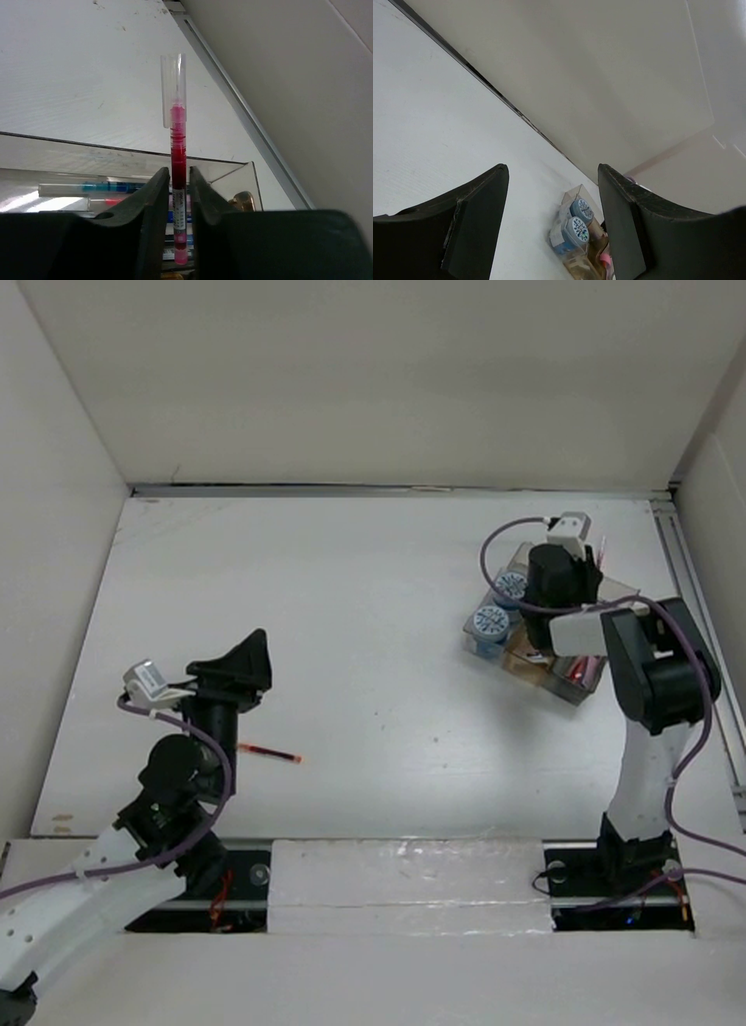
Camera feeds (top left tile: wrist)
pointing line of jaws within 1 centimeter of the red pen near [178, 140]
Nope
